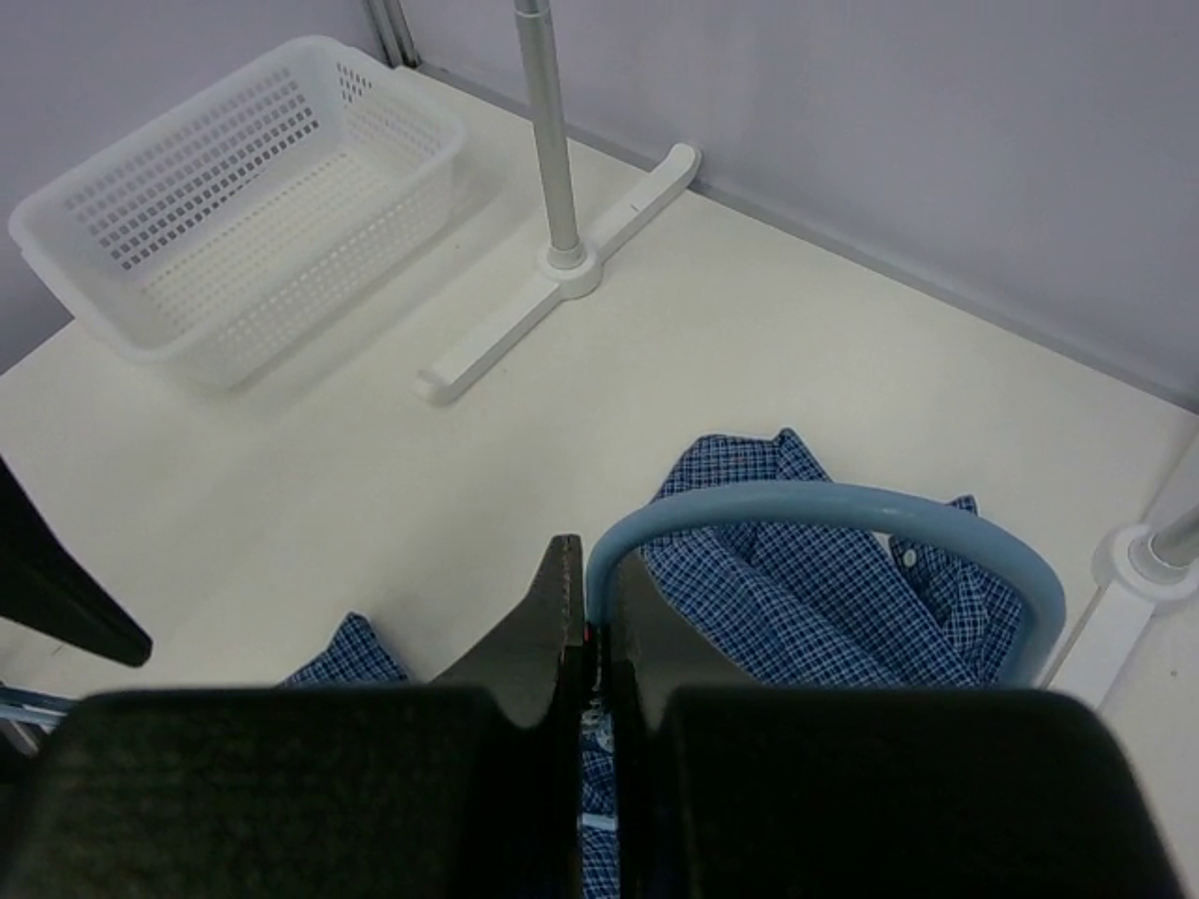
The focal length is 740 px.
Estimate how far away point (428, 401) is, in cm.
63.1
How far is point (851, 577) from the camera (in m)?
0.49
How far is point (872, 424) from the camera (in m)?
0.59
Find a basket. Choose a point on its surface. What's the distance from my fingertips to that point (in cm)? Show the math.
Where the fingertips would meet: at (598, 553), depth ~ 14.9 cm
Basket: at (218, 233), depth ~ 75.3 cm
Forward = object depth - fingertip depth = 75.3 - 14.9 = 60.4 cm
Right of the fingertips ~ -40.1 cm
Down from the fingertips ~ -25.2 cm
Total distance = sqrt(forward**2 + right**2 + down**2) = sqrt(60.4**2 + (-40.1)**2 + (-25.2)**2) = 76.8 cm
